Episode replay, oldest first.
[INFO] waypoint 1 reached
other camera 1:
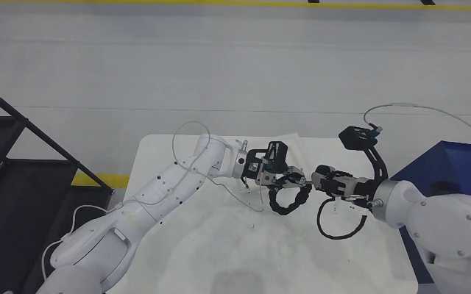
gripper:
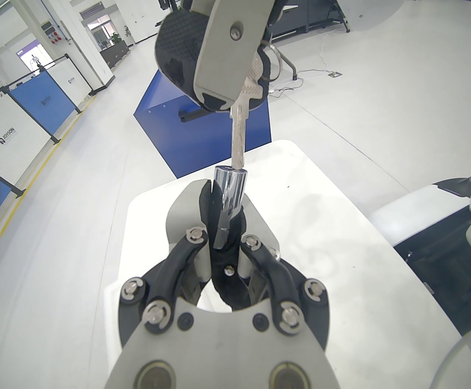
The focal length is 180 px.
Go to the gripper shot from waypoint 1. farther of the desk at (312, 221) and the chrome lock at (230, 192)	The desk.
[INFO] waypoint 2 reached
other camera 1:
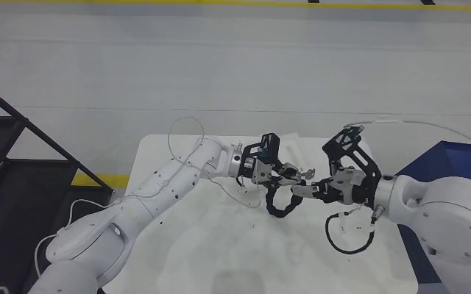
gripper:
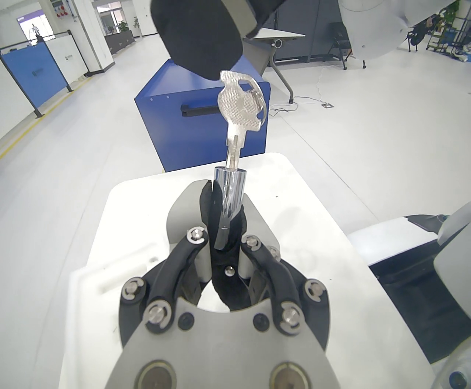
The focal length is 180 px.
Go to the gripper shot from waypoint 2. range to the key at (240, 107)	10 centimeters.
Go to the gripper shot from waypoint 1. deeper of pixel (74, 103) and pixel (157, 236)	Pixel (74, 103).
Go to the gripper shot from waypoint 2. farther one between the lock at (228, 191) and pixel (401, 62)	Pixel (401, 62).
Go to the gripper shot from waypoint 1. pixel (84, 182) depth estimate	204 centimeters.
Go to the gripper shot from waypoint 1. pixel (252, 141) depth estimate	64 centimeters.
